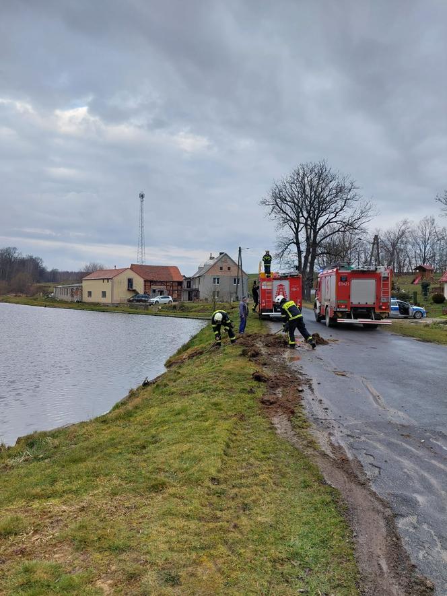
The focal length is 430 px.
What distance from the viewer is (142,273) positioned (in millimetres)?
75125

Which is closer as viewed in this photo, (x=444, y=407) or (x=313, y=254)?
(x=444, y=407)

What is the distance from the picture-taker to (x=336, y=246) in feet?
198

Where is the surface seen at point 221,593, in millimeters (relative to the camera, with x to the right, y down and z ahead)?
(-11, 1880, 2764)

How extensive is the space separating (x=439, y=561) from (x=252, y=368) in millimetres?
6932

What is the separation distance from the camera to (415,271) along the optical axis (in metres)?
63.6

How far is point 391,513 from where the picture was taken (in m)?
3.80

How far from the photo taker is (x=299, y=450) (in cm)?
528

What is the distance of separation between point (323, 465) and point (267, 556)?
6.07 feet

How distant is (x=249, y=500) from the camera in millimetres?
3994

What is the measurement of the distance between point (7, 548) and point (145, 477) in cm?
145

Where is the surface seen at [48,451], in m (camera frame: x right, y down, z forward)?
(-2.82, 2.48, 7.01)

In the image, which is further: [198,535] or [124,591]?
[198,535]

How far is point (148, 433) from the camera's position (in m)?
6.48

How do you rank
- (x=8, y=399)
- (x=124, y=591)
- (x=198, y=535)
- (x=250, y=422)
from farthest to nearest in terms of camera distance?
(x=8, y=399) → (x=250, y=422) → (x=198, y=535) → (x=124, y=591)

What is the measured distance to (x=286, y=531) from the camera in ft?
11.4

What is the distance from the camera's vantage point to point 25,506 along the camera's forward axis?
4320 millimetres

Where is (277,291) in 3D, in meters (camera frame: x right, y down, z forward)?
(2.85, -0.36, 23.11)

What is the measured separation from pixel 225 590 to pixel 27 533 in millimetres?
1863

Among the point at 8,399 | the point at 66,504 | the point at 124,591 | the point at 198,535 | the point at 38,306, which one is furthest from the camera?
the point at 38,306

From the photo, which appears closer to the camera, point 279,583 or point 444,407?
point 279,583

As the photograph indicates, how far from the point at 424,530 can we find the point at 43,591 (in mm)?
2893

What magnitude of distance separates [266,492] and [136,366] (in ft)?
51.1
